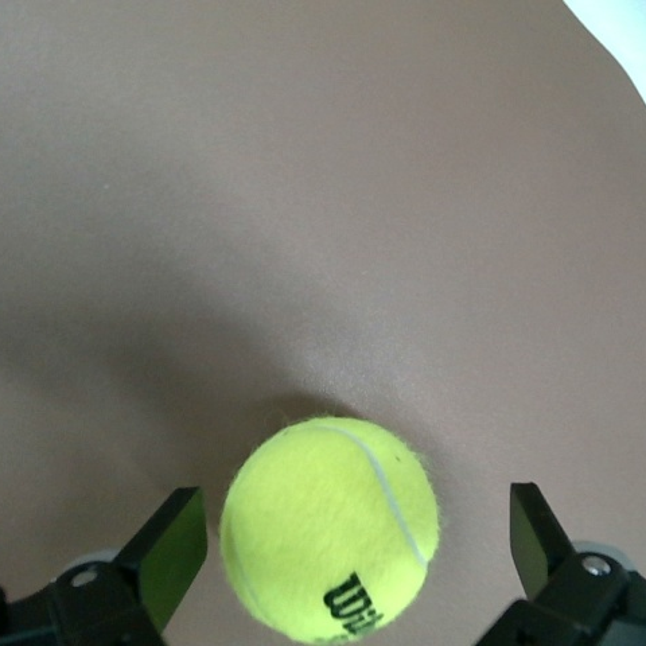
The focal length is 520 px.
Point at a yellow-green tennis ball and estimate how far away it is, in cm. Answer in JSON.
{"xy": [330, 526], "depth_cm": 13.1}
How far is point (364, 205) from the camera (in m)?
0.199
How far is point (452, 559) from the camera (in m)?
0.199
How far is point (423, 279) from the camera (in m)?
0.203
